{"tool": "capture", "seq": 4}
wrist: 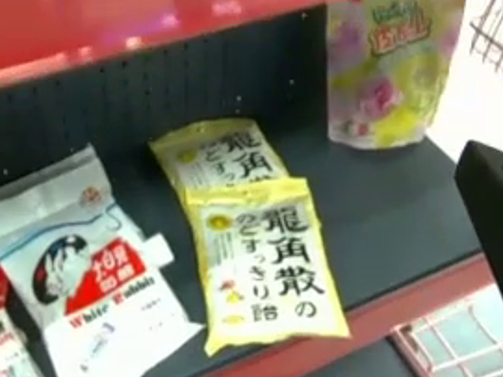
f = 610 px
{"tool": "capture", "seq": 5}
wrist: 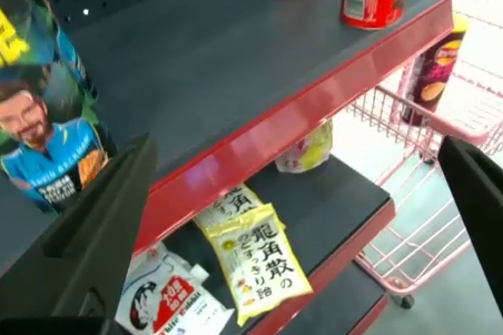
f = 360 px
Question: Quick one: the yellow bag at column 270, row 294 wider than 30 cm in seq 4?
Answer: No.

